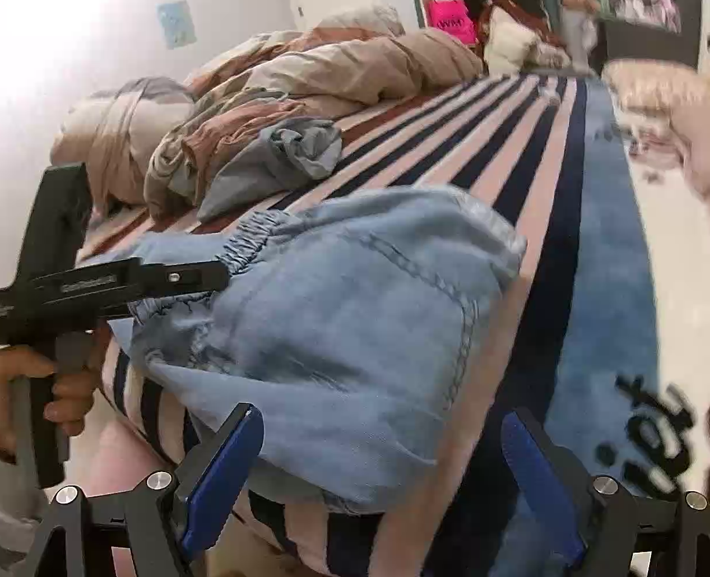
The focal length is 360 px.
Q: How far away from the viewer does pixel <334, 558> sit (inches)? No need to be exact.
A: about 6 inches
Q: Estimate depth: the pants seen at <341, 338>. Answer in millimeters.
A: about 172 millimeters
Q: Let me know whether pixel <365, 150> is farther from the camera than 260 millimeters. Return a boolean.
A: true
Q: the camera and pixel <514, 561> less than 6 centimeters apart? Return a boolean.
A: false
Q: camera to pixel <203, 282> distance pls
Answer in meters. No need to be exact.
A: about 0.21 meters
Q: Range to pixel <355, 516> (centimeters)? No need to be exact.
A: about 16 centimeters
